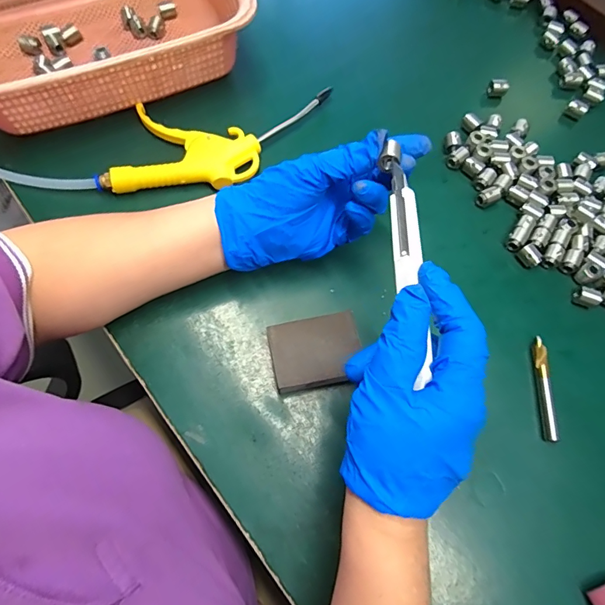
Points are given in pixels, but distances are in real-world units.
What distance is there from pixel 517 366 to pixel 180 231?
287 mm

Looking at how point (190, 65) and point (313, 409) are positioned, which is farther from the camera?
point (190, 65)

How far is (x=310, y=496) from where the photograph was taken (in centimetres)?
29.4

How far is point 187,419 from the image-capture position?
1.021 ft

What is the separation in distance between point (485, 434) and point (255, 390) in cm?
18.1

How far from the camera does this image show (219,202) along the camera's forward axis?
30.3 centimetres

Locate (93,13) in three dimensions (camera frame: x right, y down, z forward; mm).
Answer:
(-240, -333, 475)

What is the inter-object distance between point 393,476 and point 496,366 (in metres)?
0.178

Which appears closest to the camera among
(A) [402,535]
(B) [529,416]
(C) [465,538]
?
(A) [402,535]

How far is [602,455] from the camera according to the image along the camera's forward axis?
0.312 m

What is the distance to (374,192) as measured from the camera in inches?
11.19

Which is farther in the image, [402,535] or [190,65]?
[190,65]

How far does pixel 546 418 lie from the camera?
31.7cm

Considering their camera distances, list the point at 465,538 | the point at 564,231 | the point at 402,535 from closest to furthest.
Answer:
1. the point at 402,535
2. the point at 465,538
3. the point at 564,231

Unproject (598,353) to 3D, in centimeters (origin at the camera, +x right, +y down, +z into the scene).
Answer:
(24.9, 4.2, 34.7)

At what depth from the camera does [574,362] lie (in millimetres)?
343

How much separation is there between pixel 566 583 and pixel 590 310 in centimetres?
21.2

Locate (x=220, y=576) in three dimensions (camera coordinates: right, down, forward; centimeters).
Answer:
(-5.2, 17.4, 26.1)

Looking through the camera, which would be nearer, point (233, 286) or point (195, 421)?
point (195, 421)

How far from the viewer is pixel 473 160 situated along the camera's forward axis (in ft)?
1.306

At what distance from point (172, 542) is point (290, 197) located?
0.758ft

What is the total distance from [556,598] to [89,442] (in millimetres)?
318

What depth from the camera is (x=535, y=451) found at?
1.029ft
